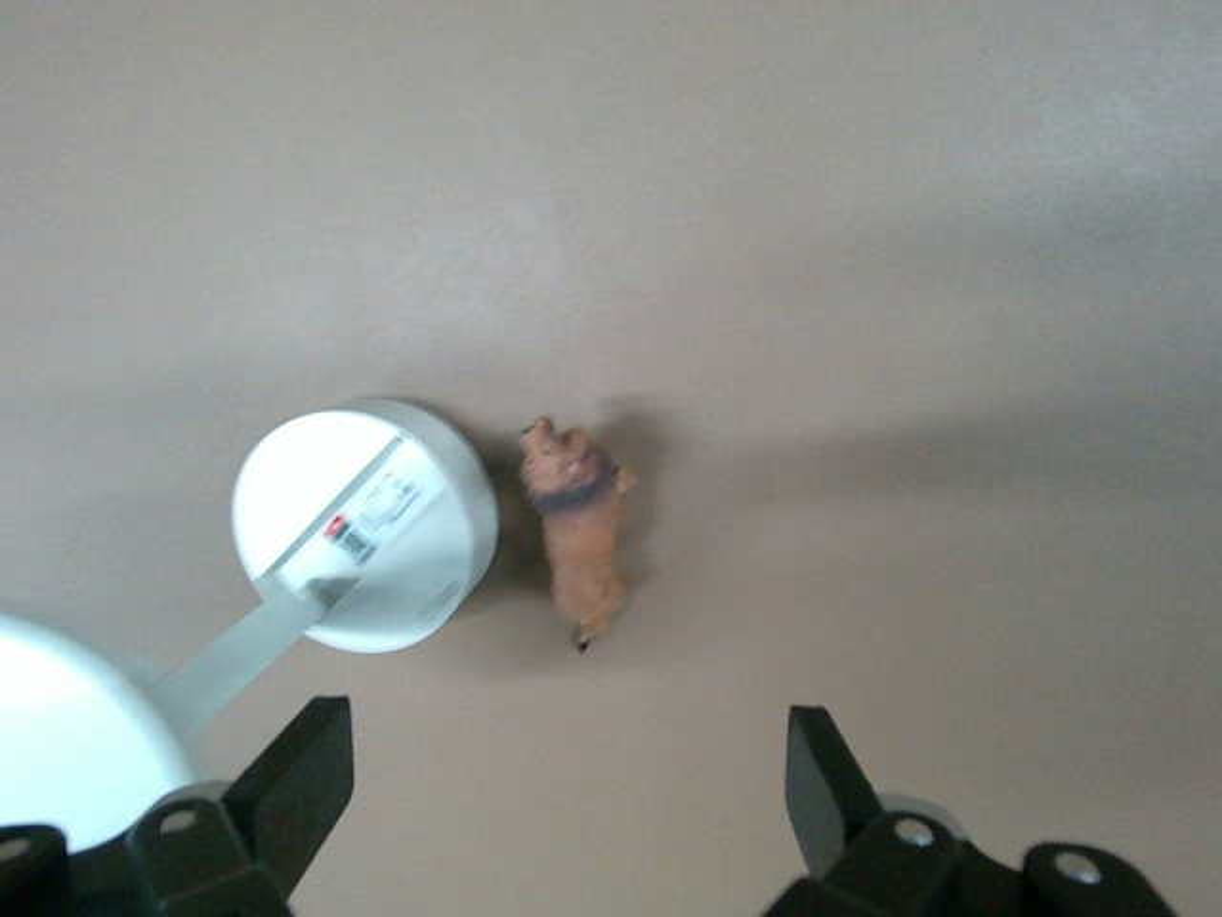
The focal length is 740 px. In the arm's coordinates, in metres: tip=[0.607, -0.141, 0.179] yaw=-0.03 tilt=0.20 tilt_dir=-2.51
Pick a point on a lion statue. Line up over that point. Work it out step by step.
Lion statue: pixel (579, 528)
Where the gripper would land: (658, 514)
Offset right in the picture ≈ -0.025 m
Offset up in the picture ≈ 0.011 m
Picture right, in the arm's axes = (cos(yaw), sin(yaw)) = (cos(-0.03), sin(-0.03)) = (1.000, -0.030)
Picture up, in the arm's axes = (-sin(yaw), cos(yaw)) = (0.030, 1.000)
Move = offset right × picture right + offset up × picture up = -0.025 × (1.000, -0.030) + 0.011 × (0.030, 1.000) = (-0.025, 0.012) m
Target = tip + move = (0.607, -0.141) + (-0.025, 0.012) = (0.582, -0.129) m
Length of the move = √((-0.025)² + 0.012²) = 0.028 m
Lined up before moving (within 0.02 m)? 0.028 ≥ 0.02, so no
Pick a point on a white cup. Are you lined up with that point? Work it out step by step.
White cup: pixel (361, 528)
Where the gripper would land: (658, 514)
Offset right in the picture ≈ -0.138 m
Offset up in the picture ≈ -0.003 m
Picture right, in the arm's axes = (cos(yaw), sin(yaw)) = (cos(-0.03), sin(-0.03)) = (1.000, -0.030)
Picture up, in the arm's axes = (-sin(yaw), cos(yaw)) = (0.030, 1.000)
Move = offset right × picture right + offset up × picture up = -0.138 × (1.000, -0.030) + (-0.003) × (0.030, 1.000) = (-0.138, 0.001) m
Target = tip + move = (0.607, -0.141) + (-0.138, 0.001) = (0.469, -0.140) m
Length of the move = √((-0.138)² + 0.001²) = 0.138 m
Lined up (within 0.02 m)? 0.138 ≥ 0.02, so no
